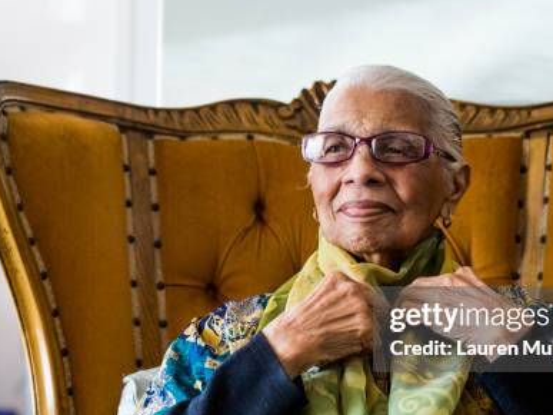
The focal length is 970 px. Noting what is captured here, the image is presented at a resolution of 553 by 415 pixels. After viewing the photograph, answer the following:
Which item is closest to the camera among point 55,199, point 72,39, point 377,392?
point 377,392

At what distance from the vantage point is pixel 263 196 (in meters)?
1.63

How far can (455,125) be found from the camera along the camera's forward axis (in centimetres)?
137

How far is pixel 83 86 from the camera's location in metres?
4.11

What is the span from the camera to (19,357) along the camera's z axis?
412 centimetres

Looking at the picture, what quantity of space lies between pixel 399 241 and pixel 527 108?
0.54 meters

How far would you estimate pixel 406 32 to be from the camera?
75.3 inches

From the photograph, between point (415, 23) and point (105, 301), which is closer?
point (105, 301)

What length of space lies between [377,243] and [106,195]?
1.60ft

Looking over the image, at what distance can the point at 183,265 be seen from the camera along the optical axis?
1581mm

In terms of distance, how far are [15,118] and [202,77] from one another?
1.67 feet

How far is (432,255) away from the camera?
133cm

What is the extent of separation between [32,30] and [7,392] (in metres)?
1.54

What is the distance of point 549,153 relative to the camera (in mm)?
1644

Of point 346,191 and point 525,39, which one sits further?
point 525,39

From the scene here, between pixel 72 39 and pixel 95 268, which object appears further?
pixel 72 39

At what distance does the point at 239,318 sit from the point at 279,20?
82 centimetres

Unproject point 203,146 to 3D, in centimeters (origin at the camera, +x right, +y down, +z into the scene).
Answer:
(-12, -10, 162)

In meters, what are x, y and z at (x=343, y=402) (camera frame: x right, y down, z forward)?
(0.08, 0.23, 1.15)

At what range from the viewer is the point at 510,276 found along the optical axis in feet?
5.31

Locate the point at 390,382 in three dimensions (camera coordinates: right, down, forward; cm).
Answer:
(14, 22, 120)

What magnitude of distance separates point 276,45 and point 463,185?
2.15ft

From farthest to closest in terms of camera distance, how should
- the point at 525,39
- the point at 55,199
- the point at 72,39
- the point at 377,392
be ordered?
the point at 72,39 > the point at 525,39 > the point at 55,199 > the point at 377,392
